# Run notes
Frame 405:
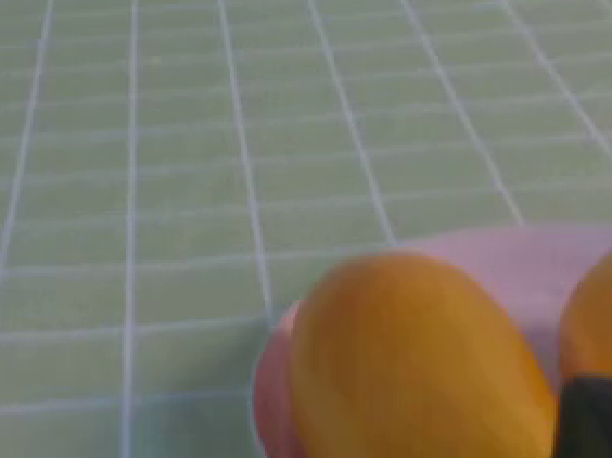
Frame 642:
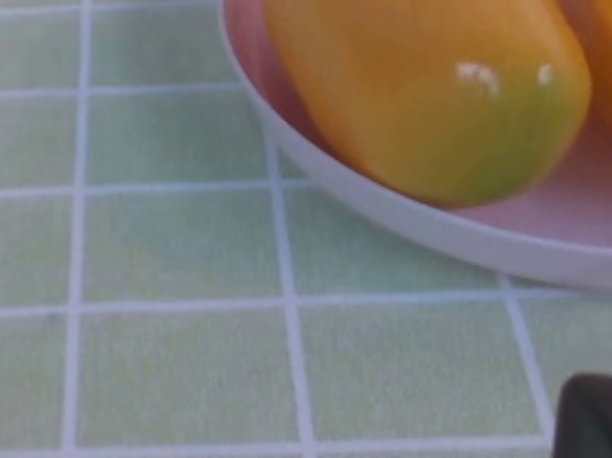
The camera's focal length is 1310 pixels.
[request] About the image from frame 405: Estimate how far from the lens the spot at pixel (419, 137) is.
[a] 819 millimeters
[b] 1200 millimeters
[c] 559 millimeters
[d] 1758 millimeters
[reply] [c]
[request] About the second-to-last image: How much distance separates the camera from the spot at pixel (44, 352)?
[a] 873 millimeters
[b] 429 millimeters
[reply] [b]
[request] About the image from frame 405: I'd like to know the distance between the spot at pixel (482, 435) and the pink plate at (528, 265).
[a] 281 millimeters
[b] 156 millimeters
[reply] [b]
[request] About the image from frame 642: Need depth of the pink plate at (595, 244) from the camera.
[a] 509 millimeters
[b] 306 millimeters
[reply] [b]
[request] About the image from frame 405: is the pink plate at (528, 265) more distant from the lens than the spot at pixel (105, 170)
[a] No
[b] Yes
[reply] [a]
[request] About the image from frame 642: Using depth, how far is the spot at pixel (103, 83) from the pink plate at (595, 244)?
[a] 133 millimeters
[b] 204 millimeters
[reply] [a]
